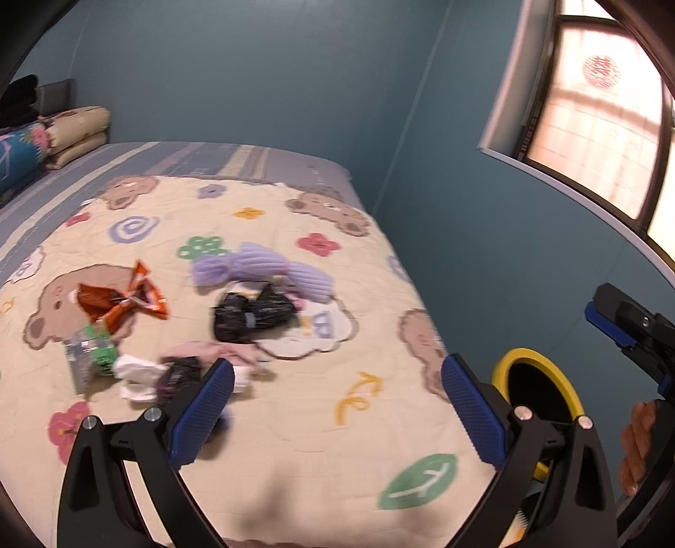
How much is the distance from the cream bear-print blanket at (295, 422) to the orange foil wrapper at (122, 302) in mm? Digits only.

268

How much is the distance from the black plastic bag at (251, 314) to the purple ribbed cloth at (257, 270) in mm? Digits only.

79

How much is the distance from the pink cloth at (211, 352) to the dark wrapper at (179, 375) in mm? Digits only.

53

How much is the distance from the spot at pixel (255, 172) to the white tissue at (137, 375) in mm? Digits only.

944

